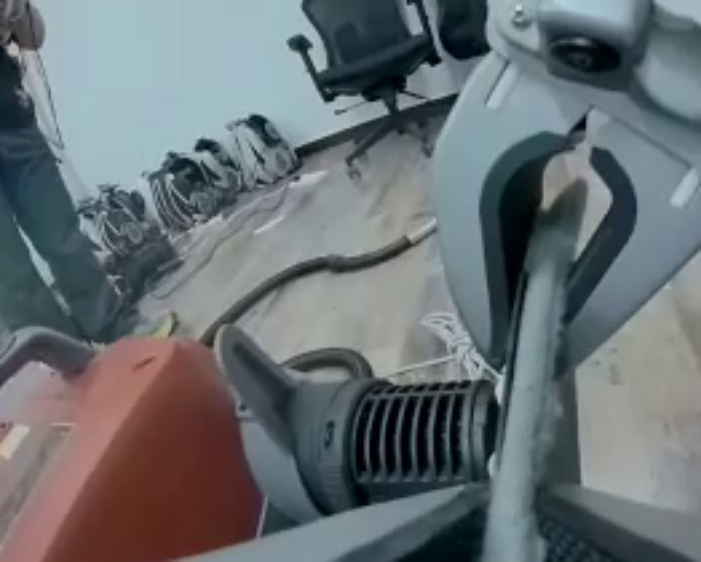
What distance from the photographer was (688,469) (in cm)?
33.8

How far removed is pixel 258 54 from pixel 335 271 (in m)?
2.05

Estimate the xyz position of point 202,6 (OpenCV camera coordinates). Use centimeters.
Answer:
(-105.9, -173.2, 245.4)

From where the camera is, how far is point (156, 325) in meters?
1.54

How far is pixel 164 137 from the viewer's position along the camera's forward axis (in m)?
3.10

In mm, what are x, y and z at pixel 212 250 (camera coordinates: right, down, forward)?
(-655, -144, 1998)

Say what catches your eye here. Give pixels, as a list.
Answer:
- bag (520, 475)
- inlet (424, 434)

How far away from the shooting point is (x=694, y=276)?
538 millimetres

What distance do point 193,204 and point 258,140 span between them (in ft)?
1.81

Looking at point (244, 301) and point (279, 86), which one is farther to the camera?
point (279, 86)

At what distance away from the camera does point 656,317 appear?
522mm

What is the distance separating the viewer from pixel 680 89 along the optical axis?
7.6 cm

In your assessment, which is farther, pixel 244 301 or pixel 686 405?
pixel 244 301

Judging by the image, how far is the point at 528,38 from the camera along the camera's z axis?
0.331ft

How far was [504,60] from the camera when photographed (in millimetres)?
116

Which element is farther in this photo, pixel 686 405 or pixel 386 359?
pixel 386 359

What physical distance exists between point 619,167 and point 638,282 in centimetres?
4.0

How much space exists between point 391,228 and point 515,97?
114.1cm
